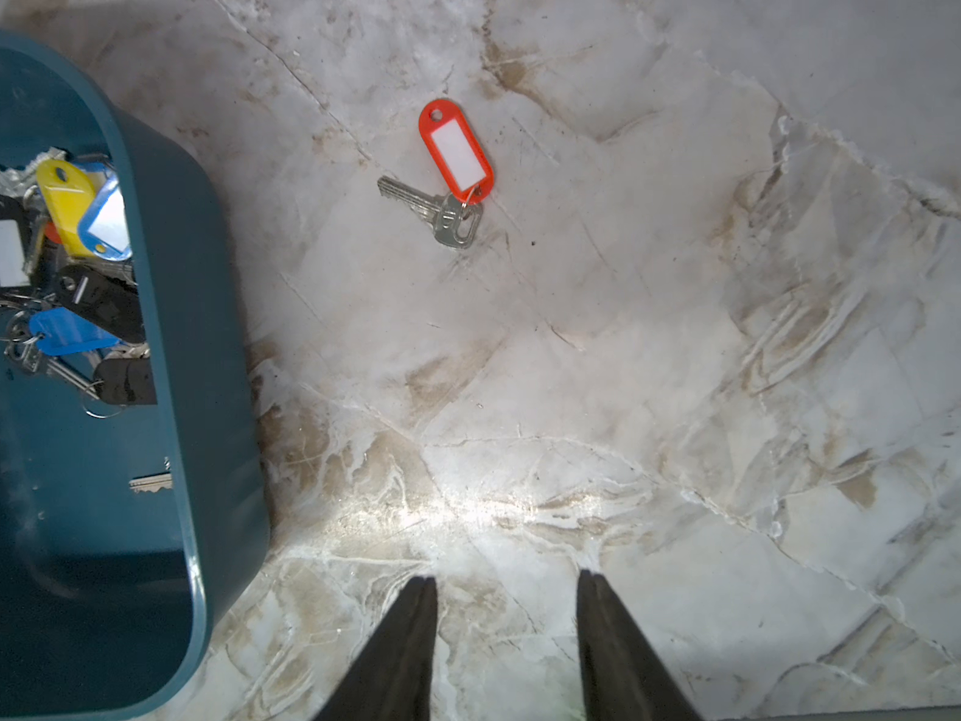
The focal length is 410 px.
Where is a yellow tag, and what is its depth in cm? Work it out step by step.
Location: (64, 184)
Edge pixels: (51, 216), (94, 198)
Span in pixels = sqrt((94 - 51)^2 + (216 - 198)^2) = 47 px
Real span ≈ 2.3 cm
Depth = focal length * real span / span in pixels = 410 * 2.3 / 47 = 20.1 cm
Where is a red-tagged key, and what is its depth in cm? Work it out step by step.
Location: (445, 130)
Edge pixels: (430, 103), (482, 199)
Span in pixels = sqrt((482 - 430)^2 + (199 - 103)^2) = 109 px
Real span ≈ 4.9 cm
Depth = focal length * real span / span in pixels = 410 * 4.9 / 109 = 18.4 cm
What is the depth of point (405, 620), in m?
0.08
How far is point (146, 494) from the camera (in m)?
0.22
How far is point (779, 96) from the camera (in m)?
0.19
